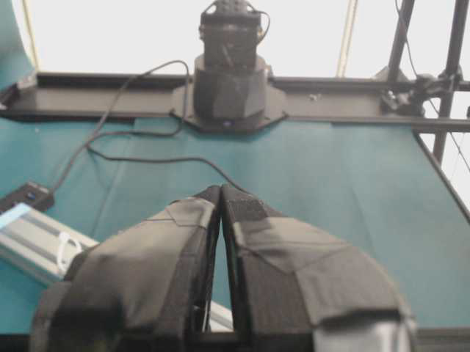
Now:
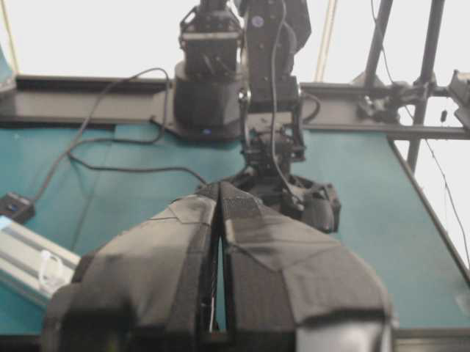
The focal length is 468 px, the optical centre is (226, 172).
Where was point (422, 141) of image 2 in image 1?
[448, 134]
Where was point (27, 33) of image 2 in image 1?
[49, 35]
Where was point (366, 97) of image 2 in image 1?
[390, 91]
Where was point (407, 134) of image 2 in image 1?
[432, 127]
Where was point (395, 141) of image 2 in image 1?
[420, 135]
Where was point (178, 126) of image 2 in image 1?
[197, 119]
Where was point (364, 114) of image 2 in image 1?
[388, 108]
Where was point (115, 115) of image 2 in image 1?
[135, 109]
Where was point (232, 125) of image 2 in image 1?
[252, 118]
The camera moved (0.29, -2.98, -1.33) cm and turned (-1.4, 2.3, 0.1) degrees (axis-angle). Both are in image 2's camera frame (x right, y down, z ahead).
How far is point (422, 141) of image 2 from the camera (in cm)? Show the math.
In image 1: (448, 134)
Lens distortion: small
Corrected for the turn = (448, 134) rotated by (1.4, -2.3, -0.1) degrees = (426, 123)
Parallax in y = 123 − 141 = -18 px
Pixels from centre = 123 − 172 = -49 px
Depth = (focal length × move down − pixels from centre × move ahead) / parallax = (468 × (-2.98) − (-49) × (-1.33)) / (-18) = (-1394.64 − 65.17) / (-18) = -1459.81 / (-18) = 81.1 cm
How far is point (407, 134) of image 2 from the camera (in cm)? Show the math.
In image 1: (432, 127)
Lens distortion: small
Corrected for the turn = (432, 127) rotated by (1.4, -2.3, -0.1) degrees = (410, 116)
Parallax in y = 116 − 134 = -18 px
Pixels from centre = 116 − 172 = -56 px
Depth = (focal length × move down − pixels from centre × move ahead) / parallax = (468 × (-2.98) − (-56) × (-1.33)) / (-18) = (-1394.64 − 74.48) / (-18) = -1469.12 / (-18) = 81.6 cm
